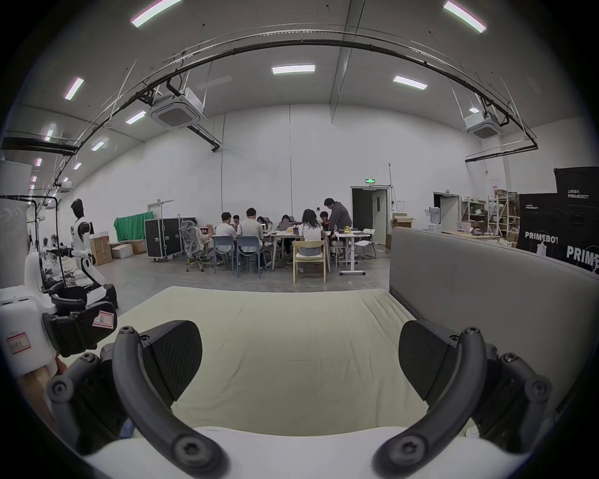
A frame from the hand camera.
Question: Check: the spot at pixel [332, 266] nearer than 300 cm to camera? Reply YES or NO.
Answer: NO

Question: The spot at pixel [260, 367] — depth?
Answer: 60 cm

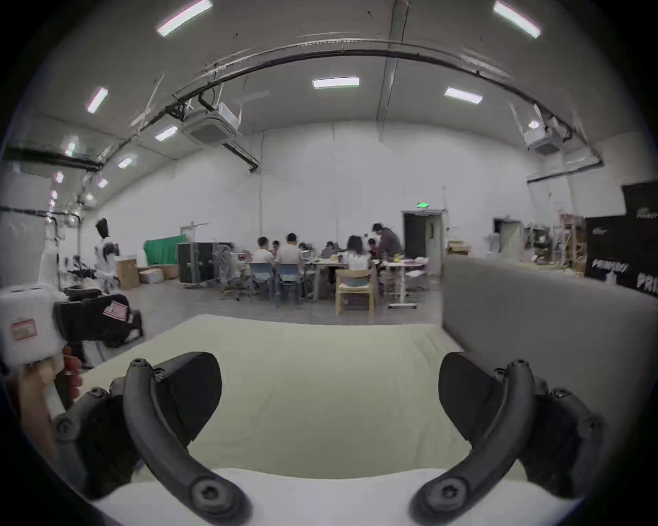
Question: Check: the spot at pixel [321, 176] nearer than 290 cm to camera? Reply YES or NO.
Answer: NO

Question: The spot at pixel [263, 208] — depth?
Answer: 620 cm

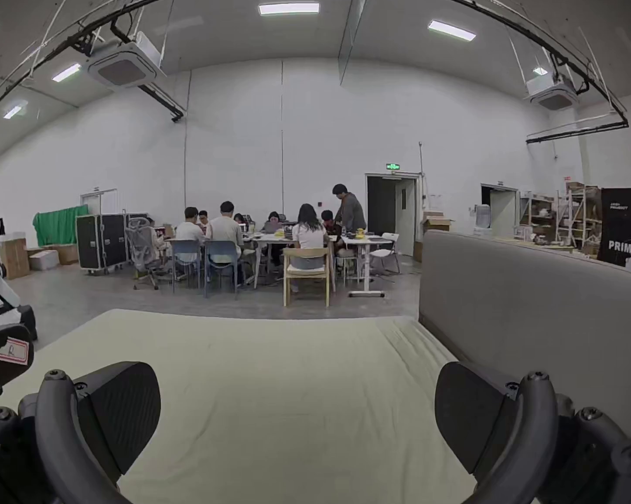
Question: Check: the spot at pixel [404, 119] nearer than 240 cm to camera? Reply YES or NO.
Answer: NO

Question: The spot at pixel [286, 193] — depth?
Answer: 589 cm

